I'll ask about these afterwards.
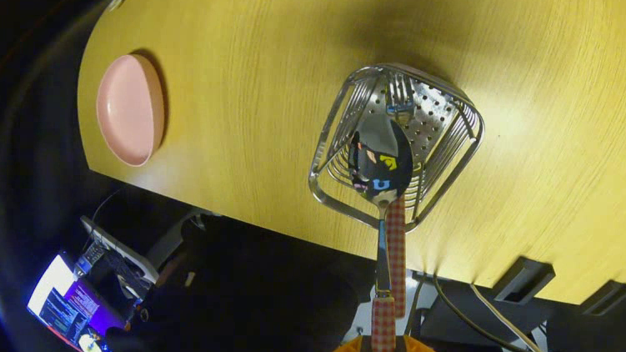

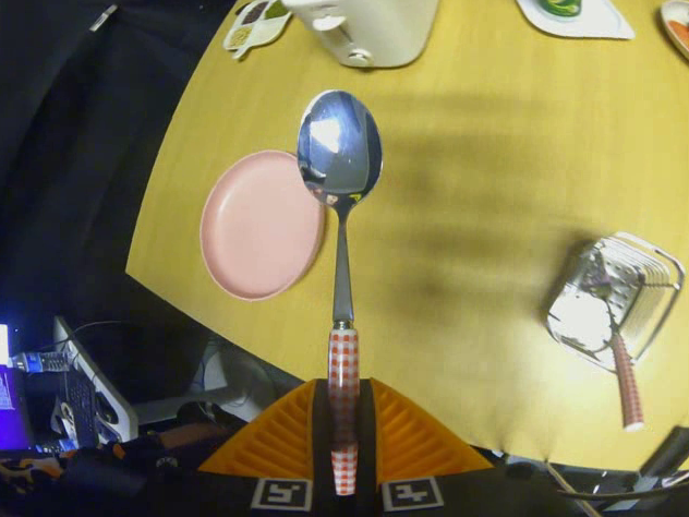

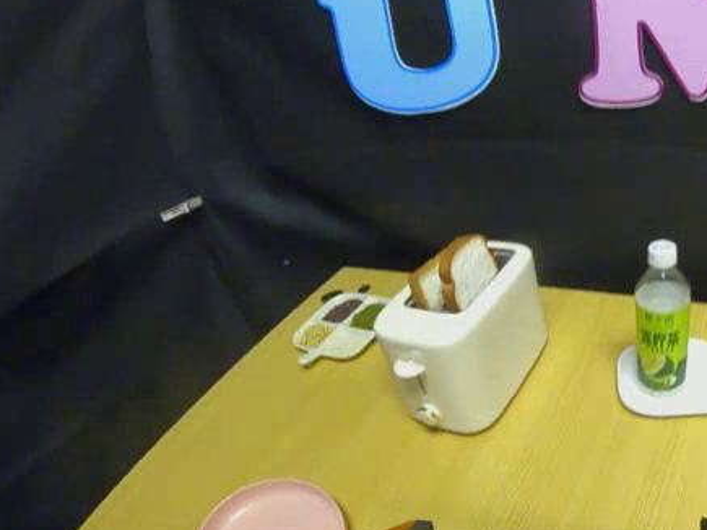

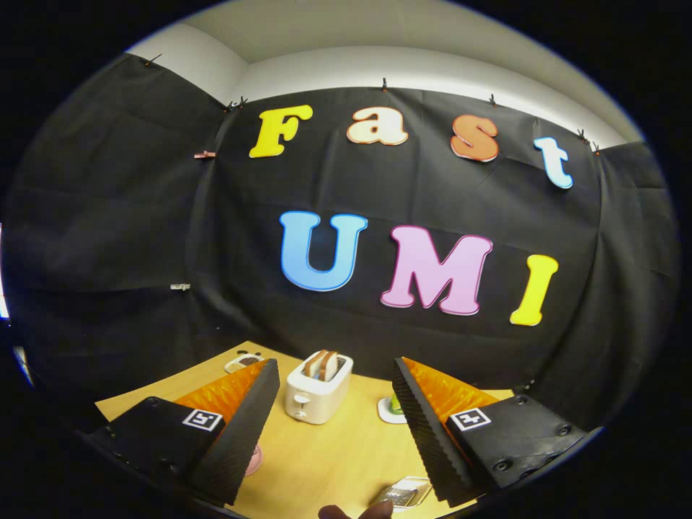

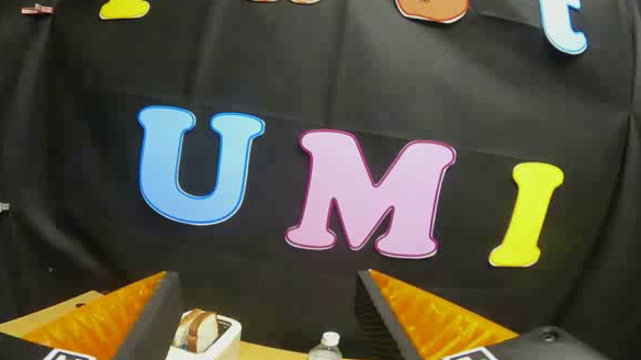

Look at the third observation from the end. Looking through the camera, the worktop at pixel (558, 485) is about 18.1 inches away.
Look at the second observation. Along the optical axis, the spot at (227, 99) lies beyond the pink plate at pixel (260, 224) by 3.3 inches.
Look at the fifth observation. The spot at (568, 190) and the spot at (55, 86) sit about 54.9 inches from each other.
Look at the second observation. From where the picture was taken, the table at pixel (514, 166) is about 12.1 inches away.
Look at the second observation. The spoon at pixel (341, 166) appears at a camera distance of 5.6 inches.
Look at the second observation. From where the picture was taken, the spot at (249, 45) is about 20.3 inches away.
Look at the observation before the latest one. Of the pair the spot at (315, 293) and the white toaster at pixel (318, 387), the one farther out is the spot at (315, 293).
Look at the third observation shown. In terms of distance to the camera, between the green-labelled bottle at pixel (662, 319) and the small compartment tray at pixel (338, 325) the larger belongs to the small compartment tray.
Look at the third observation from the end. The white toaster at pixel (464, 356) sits 20.6 inches from the camera.
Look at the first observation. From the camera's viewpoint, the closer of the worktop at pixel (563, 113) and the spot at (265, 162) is the worktop at pixel (563, 113).
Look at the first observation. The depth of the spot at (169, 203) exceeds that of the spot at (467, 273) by 40.4 inches.
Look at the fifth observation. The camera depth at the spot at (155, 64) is 30.1 inches.
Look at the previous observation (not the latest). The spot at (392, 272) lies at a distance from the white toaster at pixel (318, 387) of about 17.8 inches.
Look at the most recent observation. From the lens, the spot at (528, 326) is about 29.6 inches away.
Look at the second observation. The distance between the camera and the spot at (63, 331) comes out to 31.4 inches.
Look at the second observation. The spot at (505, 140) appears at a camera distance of 12.3 inches.
